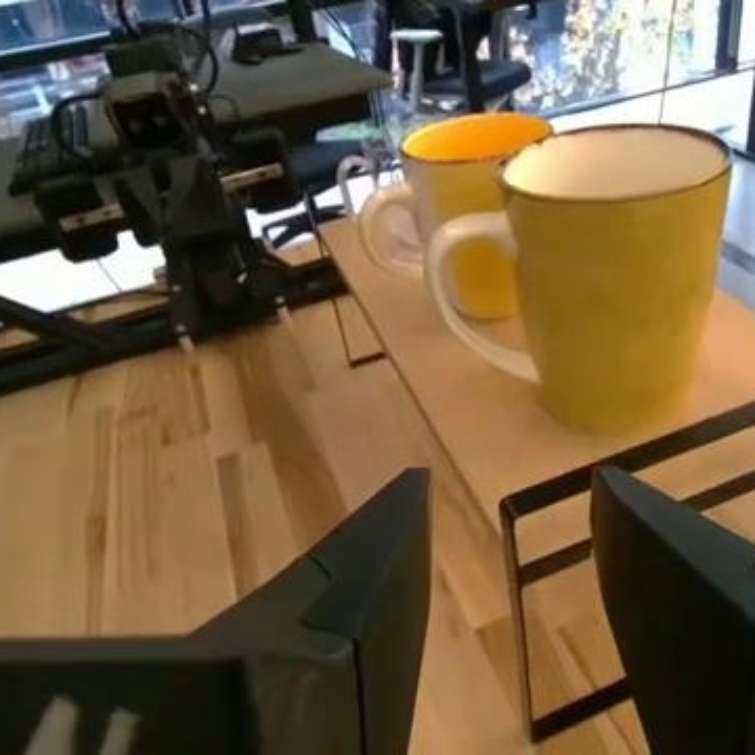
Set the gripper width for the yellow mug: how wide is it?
11.8 cm
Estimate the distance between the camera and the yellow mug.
25.9 cm
